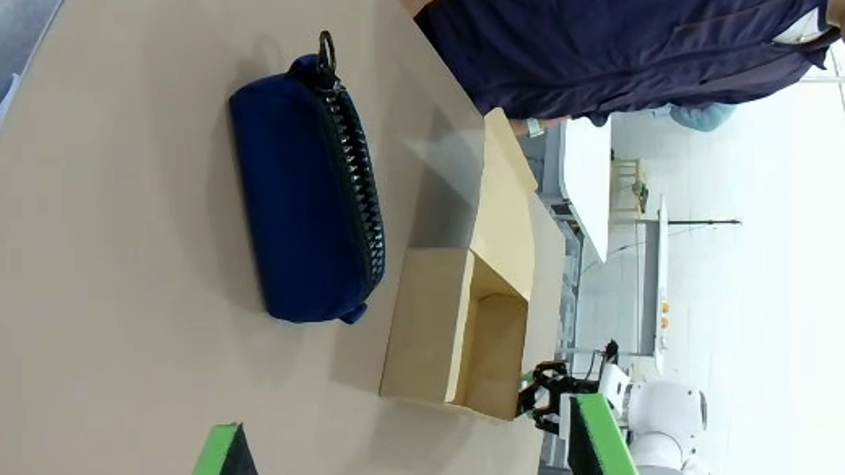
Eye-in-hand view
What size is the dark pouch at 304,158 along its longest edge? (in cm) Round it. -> It comes to about 20cm.
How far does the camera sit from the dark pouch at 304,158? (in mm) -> 451mm from the camera.
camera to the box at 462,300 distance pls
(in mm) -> 660mm, roughly.
